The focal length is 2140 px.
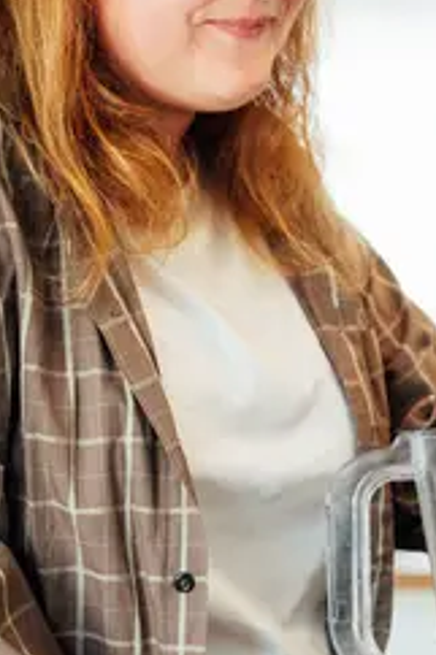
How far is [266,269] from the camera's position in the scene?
1291 millimetres

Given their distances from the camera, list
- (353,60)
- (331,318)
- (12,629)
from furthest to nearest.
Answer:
(353,60), (331,318), (12,629)

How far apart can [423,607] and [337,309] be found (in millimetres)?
1981

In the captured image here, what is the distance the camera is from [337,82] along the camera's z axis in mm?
9084

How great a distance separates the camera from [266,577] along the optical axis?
3.91 ft

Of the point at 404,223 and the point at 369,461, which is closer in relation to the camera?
the point at 369,461

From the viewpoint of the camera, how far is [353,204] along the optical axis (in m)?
9.24

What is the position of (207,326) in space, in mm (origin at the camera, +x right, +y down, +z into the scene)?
(-6, -1, 1221)

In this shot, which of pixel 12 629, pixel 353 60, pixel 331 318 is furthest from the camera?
pixel 353 60

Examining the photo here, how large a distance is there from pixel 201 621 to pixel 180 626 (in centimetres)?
1

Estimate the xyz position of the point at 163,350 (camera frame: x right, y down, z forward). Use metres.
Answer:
(-0.03, 0.01, 1.19)

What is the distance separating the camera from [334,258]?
136cm

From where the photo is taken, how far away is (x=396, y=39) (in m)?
9.12

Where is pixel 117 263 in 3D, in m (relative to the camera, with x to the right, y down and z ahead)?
(-0.05, -0.03, 1.16)

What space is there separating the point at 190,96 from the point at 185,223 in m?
0.09

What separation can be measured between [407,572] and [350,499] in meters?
2.54

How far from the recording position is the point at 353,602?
40.5 inches

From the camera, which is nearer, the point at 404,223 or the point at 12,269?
the point at 12,269

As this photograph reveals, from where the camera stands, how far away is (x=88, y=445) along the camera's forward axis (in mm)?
1110

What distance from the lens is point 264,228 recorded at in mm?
1310

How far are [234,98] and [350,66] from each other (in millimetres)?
7926

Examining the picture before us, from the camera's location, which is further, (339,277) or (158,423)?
(339,277)

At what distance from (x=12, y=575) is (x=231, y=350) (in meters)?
0.22
